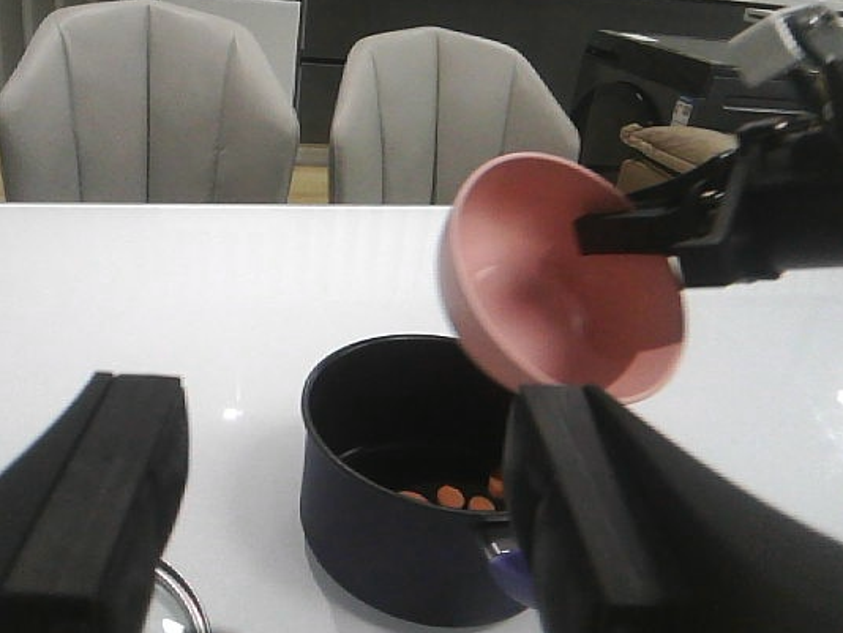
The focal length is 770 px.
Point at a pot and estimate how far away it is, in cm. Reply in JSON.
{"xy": [403, 415], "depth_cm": 53.0}
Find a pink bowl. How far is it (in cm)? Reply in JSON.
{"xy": [543, 313], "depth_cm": 41.2}
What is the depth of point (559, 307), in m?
0.415
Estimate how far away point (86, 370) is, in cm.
59.5
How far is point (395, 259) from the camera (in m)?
0.845
